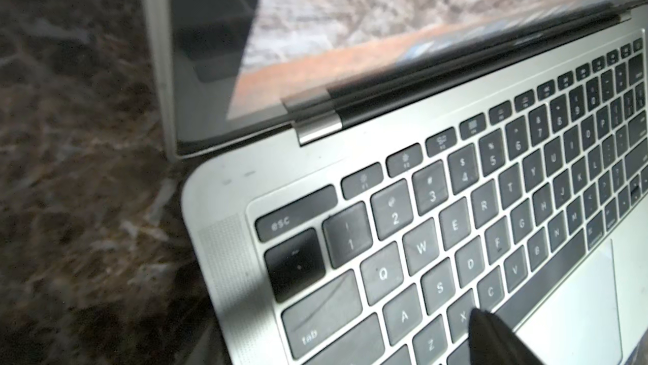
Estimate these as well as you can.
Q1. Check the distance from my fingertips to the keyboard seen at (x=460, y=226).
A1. 65 mm

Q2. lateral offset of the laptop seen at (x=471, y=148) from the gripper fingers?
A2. Right 51 mm

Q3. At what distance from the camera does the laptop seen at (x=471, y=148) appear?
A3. 140 mm

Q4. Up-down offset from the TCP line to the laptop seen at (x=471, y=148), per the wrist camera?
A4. Up 20 mm

